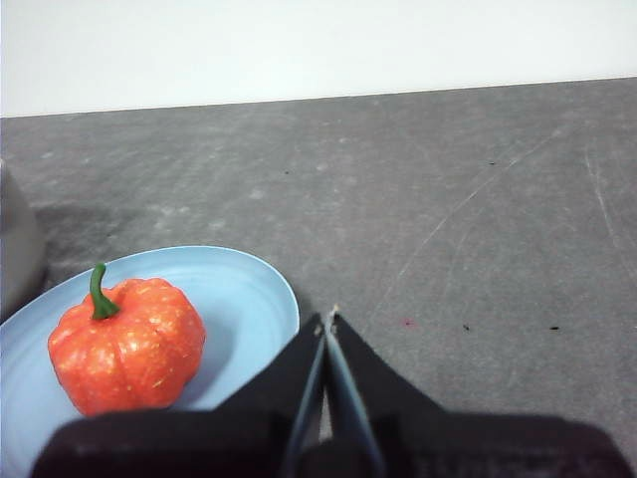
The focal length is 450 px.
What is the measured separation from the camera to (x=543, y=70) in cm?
69.3

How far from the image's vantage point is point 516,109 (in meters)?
0.61

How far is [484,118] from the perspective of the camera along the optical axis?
595 mm

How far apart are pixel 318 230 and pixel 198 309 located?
130 millimetres

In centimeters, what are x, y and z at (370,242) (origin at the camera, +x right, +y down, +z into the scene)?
(3.8, 0.4, 38.0)

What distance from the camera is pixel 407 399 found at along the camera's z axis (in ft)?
0.27

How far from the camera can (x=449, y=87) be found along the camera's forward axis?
2.376ft

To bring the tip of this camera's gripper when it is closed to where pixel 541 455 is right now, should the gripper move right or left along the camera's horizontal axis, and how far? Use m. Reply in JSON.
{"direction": "right", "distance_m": 0.025}

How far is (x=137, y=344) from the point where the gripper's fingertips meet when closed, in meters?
0.14

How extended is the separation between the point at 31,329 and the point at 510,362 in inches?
12.27

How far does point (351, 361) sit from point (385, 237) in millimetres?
293

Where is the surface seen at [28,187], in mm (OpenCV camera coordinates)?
(-364, -61, 551)

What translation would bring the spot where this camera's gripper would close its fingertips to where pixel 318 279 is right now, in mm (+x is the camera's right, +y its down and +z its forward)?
(-6, 6, 213)

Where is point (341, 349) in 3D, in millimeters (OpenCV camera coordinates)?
(4, 26, 103)

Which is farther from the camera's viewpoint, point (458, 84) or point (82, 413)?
point (458, 84)

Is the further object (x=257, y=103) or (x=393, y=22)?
(x=257, y=103)

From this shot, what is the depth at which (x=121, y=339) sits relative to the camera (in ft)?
0.76

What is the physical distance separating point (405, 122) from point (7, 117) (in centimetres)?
75.5

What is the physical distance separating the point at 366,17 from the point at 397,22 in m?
0.05

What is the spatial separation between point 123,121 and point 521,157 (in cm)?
61.3

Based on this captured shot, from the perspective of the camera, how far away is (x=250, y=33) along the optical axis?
0.71 m

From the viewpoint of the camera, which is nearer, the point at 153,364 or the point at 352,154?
the point at 153,364

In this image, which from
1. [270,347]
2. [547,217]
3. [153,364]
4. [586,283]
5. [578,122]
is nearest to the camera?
[153,364]

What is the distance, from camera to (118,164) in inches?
23.07

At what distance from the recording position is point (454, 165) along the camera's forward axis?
0.48 m

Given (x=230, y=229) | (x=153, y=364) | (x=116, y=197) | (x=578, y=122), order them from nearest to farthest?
(x=153, y=364) < (x=230, y=229) < (x=116, y=197) < (x=578, y=122)

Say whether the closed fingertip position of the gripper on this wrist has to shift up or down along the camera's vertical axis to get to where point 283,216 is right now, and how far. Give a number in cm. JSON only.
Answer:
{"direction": "up", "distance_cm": 4.6}
